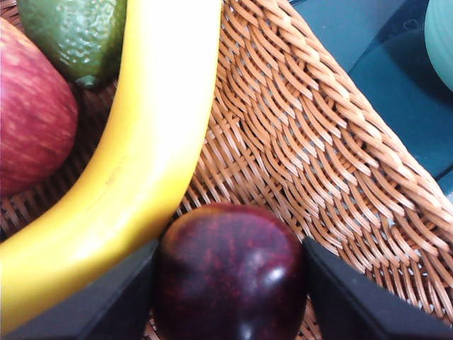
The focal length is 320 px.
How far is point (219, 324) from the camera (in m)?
0.093
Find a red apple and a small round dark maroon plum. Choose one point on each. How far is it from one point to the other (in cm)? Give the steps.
Red apple: at (32, 117), depth ≈ 11.9 cm
Small round dark maroon plum: at (230, 272), depth ≈ 9.7 cm
Offset across the image ≈ 8.9 cm
Depth offset = 11.9 - 9.7 = 2.2 cm
Total distance = √(offset across the image² + depth offset²) = √(8.9² + 2.2²) = 9.2 cm
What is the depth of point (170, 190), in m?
0.125
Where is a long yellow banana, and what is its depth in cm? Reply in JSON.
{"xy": [142, 156], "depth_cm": 12.0}
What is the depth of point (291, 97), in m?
0.147
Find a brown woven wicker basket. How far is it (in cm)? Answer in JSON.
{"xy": [333, 163], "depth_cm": 14.2}
